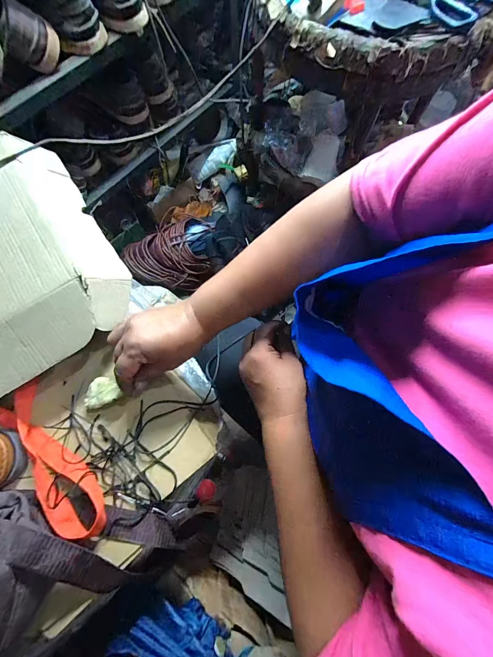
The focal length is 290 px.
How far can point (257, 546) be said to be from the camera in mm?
519

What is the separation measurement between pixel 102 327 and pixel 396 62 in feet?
1.812

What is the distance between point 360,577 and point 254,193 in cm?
98.7

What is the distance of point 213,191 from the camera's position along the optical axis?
95.3 centimetres

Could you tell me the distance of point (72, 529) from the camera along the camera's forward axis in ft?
1.023

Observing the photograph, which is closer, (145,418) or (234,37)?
(145,418)

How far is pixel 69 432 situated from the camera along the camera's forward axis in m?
0.355

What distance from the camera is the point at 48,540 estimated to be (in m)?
0.283

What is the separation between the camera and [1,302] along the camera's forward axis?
325 mm

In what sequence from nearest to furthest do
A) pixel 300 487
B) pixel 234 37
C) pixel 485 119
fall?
pixel 485 119 < pixel 300 487 < pixel 234 37

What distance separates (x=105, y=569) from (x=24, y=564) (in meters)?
0.076

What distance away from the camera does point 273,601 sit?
0.448m

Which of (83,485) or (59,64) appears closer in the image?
(83,485)

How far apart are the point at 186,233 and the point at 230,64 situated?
45.4cm

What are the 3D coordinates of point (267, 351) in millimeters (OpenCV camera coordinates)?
(24, 26, 325)

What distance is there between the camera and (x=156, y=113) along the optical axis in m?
0.673

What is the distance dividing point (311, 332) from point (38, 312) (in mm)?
302

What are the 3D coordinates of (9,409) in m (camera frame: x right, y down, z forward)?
(-0.292, 0.100, 0.359)

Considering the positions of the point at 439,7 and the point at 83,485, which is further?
the point at 439,7

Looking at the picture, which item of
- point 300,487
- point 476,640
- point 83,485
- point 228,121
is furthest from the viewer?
point 228,121

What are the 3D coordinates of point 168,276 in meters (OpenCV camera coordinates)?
(-0.226, -0.150, 0.847)

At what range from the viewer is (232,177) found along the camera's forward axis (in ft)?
3.103

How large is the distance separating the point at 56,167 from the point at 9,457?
0.388 metres
